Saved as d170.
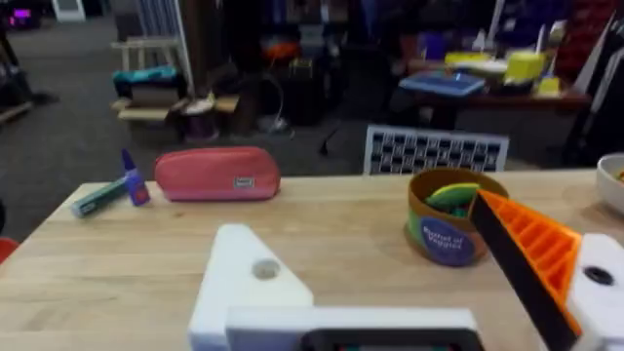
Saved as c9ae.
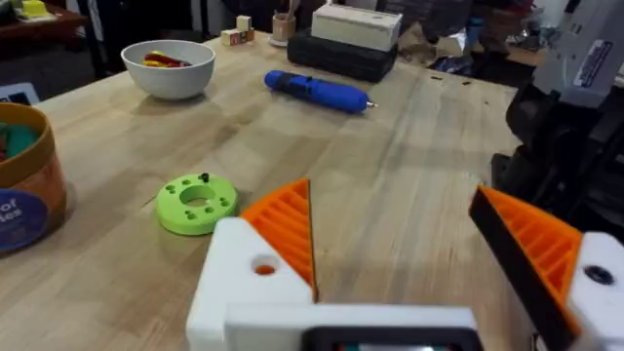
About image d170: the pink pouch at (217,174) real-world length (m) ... 0.242
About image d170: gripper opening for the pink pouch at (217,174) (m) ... 0.101
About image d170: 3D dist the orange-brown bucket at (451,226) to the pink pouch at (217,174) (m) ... 0.417
